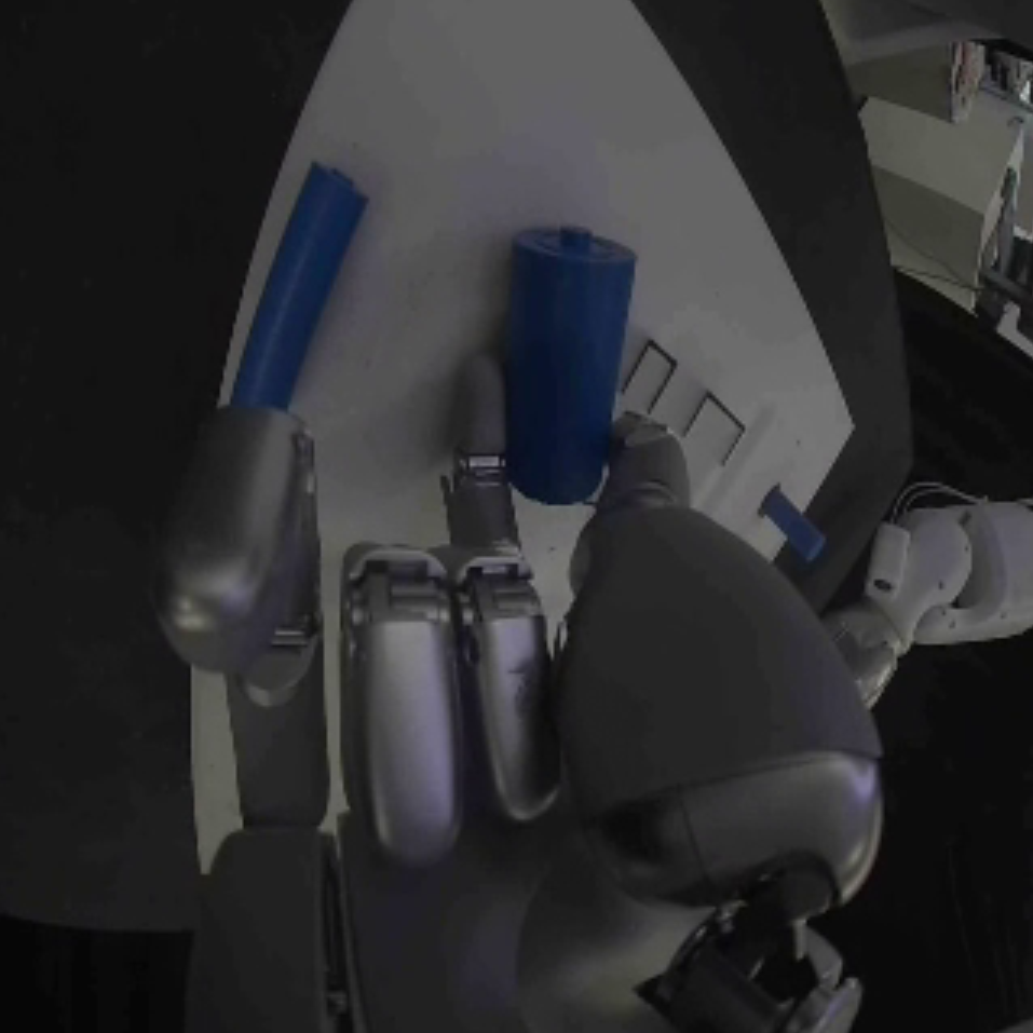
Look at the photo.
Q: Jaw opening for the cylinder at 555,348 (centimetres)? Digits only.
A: 3.1
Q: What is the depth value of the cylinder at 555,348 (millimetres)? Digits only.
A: 107
